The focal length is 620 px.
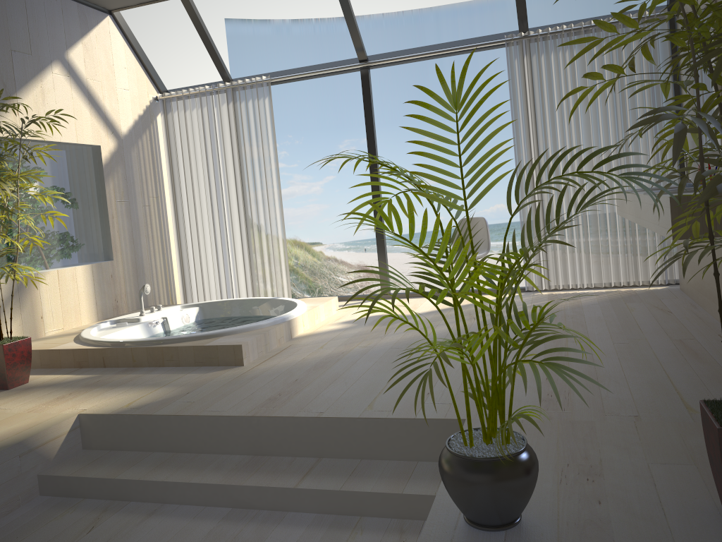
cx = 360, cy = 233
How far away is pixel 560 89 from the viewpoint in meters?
4.91

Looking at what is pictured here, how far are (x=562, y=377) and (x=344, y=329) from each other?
3.01 m

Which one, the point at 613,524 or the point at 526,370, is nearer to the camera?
the point at 613,524

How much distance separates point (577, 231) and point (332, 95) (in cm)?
1134

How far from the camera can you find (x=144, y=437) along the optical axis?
9.34 ft

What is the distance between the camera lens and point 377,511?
2241mm

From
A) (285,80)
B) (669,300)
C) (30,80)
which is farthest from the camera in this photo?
(285,80)

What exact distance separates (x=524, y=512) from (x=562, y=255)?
11.8ft

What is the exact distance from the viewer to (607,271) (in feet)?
16.1

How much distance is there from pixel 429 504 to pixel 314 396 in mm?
848

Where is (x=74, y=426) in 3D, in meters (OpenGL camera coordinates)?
(-1.34, -0.90, -2.92)

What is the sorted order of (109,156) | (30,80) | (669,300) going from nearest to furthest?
1. (669,300)
2. (30,80)
3. (109,156)

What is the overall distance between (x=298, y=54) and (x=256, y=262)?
10635mm

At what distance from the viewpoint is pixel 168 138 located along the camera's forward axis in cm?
599

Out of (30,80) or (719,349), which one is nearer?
(719,349)

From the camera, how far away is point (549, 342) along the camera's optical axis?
136 inches

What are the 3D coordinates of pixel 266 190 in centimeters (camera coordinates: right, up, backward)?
(-88, 40, -577)

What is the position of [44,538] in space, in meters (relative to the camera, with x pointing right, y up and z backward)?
(-1.18, -1.13, -2.32)

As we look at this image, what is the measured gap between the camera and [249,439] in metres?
2.69

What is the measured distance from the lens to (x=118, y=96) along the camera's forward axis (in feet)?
18.0

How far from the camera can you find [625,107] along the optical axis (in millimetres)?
4767

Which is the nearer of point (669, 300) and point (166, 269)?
point (669, 300)

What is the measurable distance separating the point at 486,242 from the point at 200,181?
2782 millimetres
